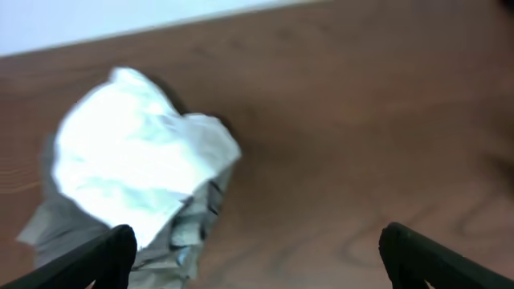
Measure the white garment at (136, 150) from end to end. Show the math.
Actual size: about 18.8 cm
Opposite edges: (79, 206), (177, 112)
Apparent size = sqrt((177 - 79)^2 + (206 - 112)^2) = 136 px
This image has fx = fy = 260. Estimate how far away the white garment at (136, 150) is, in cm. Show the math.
Depth = focal length * actual size / apparent size = 260 * 18.8 / 136 = 35.9 cm
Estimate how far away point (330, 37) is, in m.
0.583
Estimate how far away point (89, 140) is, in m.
0.379
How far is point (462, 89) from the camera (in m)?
0.513
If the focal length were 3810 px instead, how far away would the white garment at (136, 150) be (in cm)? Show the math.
Depth = focal length * actual size / apparent size = 3810 * 18.8 / 136 = 526.7 cm
